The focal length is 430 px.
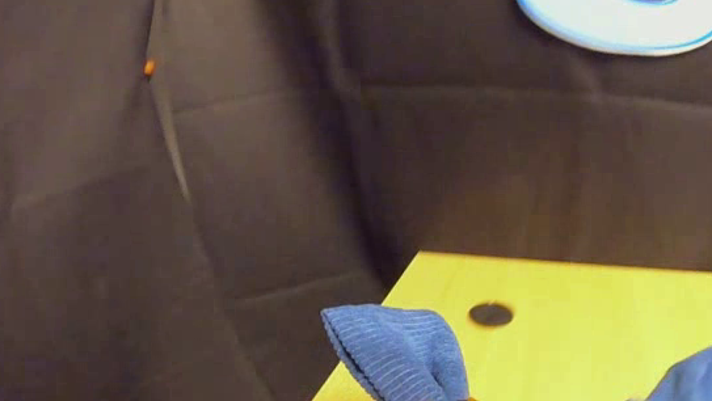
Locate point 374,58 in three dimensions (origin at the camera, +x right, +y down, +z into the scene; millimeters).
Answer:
(18, -234, 579)

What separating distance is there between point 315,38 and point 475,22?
24.1 cm

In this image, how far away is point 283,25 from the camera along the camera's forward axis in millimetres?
606

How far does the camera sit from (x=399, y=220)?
0.686m

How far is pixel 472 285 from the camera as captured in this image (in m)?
0.526

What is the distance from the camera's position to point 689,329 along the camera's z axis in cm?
33.5

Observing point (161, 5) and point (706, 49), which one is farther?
point (161, 5)

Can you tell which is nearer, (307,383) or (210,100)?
(210,100)

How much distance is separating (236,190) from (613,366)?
1.973ft

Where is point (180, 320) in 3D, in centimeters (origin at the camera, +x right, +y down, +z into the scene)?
(-29.4, 20.6, 61.7)

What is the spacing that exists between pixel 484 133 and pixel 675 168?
27.2 centimetres

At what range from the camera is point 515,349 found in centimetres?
38.0

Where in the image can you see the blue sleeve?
[397, 351]

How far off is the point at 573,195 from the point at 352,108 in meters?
0.358

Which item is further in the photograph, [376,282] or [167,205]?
[376,282]

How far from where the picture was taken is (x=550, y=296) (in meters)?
0.464

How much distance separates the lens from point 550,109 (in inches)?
19.51

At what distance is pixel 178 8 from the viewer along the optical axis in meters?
0.597
